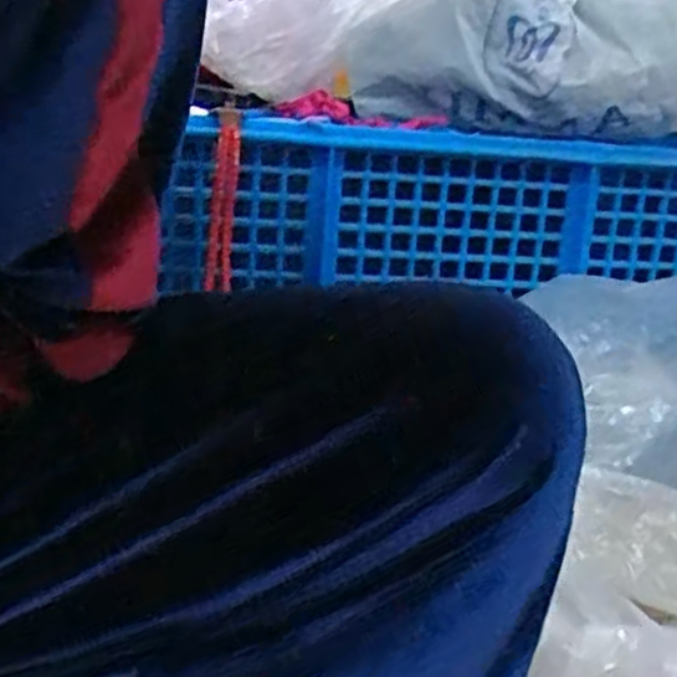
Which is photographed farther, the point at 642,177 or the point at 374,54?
the point at 374,54

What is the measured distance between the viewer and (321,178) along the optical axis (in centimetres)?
54.5

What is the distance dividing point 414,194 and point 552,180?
0.283ft

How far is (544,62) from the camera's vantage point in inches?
21.70

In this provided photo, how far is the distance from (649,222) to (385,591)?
315 millimetres

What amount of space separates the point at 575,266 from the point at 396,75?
0.564 ft

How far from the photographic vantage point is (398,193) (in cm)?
55.4

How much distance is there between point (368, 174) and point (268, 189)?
0.061 meters

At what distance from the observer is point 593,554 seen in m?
0.496

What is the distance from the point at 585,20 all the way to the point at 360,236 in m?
0.195

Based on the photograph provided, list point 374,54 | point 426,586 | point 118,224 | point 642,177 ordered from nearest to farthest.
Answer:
point 118,224 < point 426,586 < point 642,177 < point 374,54

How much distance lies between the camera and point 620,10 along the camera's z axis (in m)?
0.552

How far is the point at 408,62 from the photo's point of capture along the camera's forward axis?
0.582 metres

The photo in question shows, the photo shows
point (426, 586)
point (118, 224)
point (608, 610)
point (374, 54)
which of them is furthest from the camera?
point (374, 54)

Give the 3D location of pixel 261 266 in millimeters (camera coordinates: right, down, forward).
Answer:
(-47, -44, 553)

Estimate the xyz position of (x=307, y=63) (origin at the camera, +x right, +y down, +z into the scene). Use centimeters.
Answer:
(-2.2, -19.2, 62.5)

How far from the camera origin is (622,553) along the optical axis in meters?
0.500

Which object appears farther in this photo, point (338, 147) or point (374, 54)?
point (374, 54)

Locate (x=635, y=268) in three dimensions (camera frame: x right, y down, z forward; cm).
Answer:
(18.9, -4.4, 56.7)

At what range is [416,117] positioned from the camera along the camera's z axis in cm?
59.2

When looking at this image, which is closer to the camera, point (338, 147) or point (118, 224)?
point (118, 224)

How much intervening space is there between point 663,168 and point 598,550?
0.761ft

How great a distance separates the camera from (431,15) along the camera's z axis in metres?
0.574
